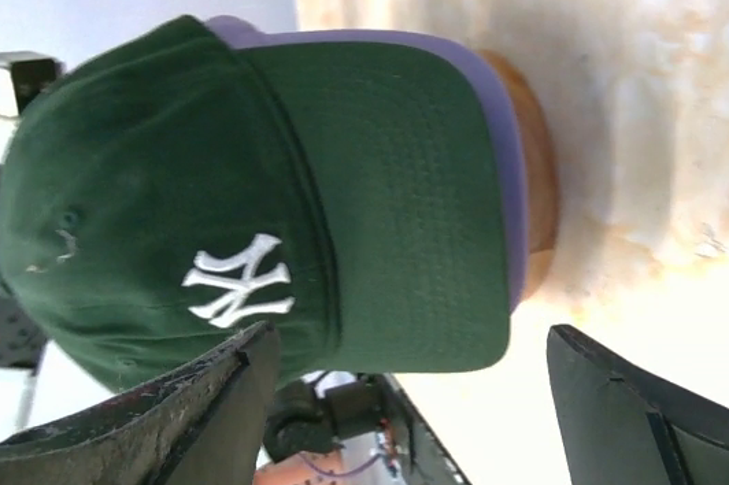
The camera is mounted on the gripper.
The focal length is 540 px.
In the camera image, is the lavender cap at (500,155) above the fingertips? yes
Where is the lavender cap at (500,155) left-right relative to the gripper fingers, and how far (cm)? 3.0 centimetres to the right
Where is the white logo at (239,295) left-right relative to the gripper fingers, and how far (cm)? 6.9 centimetres to the left
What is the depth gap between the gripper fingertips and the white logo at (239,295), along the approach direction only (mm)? 40 millimetres
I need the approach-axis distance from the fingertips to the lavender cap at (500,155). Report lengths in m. 0.071 metres
